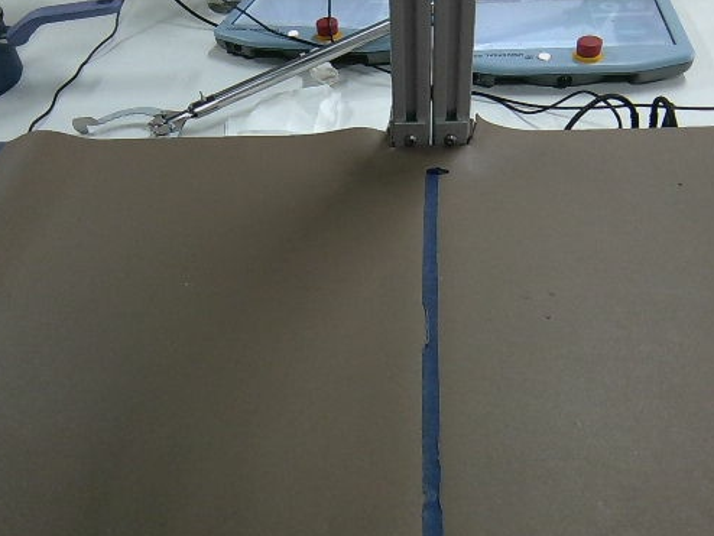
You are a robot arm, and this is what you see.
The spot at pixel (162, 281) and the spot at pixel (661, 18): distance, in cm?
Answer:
73.4 cm
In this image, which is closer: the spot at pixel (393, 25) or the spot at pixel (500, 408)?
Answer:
the spot at pixel (500, 408)
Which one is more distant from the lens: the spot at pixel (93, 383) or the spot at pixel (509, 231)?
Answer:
the spot at pixel (509, 231)
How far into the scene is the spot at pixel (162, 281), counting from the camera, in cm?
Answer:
47.3 cm
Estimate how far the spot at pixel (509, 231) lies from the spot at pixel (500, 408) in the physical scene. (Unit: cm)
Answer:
15.3 cm
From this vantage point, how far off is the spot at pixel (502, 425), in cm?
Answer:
36.7 cm
